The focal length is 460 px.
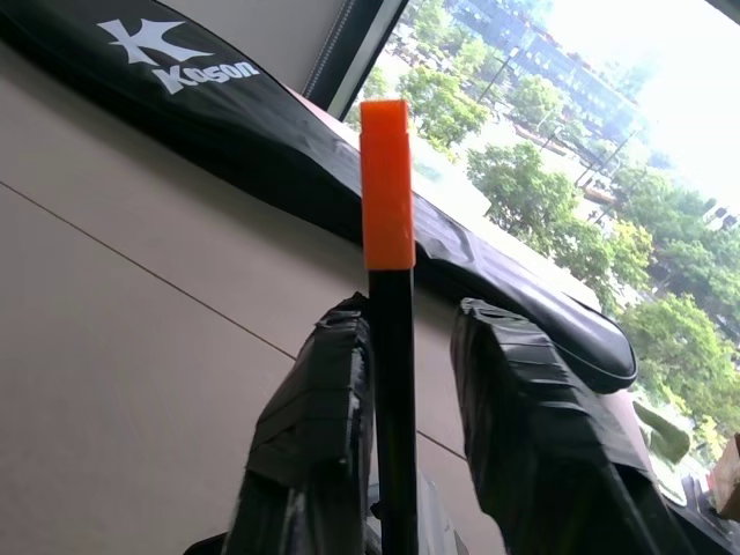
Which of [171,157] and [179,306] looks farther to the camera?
[171,157]

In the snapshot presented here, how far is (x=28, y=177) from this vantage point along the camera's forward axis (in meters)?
0.26

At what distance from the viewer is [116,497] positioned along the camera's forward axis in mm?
170

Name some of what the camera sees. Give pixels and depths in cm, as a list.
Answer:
- orange pen (386, 197): 8.8 cm

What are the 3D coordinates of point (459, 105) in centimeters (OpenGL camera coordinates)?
(25.4, 47.0, -123.0)

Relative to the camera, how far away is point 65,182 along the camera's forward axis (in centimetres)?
27.6

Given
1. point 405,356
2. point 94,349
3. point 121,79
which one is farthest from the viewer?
point 121,79

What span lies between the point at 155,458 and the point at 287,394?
0.15 m

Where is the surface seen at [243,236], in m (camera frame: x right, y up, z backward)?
(-0.089, 0.031, -0.331)

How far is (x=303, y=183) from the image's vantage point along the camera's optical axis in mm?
350

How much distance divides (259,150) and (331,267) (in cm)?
10.4

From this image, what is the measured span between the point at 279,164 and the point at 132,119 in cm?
12.1

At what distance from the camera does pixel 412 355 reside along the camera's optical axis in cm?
9.6

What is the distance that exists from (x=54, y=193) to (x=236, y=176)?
0.13 m

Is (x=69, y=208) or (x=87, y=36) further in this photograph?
(x=87, y=36)

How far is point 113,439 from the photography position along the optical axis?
0.18 metres

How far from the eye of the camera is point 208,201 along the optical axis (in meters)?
0.34

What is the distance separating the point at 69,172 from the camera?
283mm
